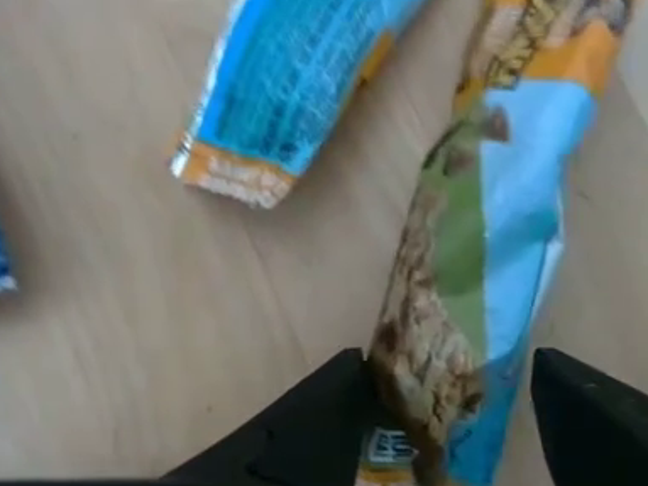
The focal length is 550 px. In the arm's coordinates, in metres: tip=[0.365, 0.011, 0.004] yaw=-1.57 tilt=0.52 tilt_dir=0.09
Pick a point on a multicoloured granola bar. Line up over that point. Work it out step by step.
Multicoloured granola bar: pixel (488, 237)
Going straight down, the gripper lands at: (450, 369)
Error right in the picture ≈ 0.006 m
Error up in the picture ≈ 0.022 m
Picture right, in the arm's axes = (cos(yaw), sin(yaw)) = (cos(-1.57), sin(-1.57)) = (0.001, -1.000)
Picture up, in the arm's axes = (-sin(yaw), cos(yaw)) = (1.000, 0.001)
Move = error right × picture right + error up × picture up = 0.006 × (0.001, -1.000) + 0.022 × (1.000, 0.001) = (0.022, -0.006) m
Goal = tip + move = (0.365, 0.011) + (0.022, -0.006) = (0.387, 0.005) m
Length of the move = √(0.022² + (-0.006)²) = 0.023 m
Lined up already (within 0.02 m)? 0.023 ≥ 0.02, so no
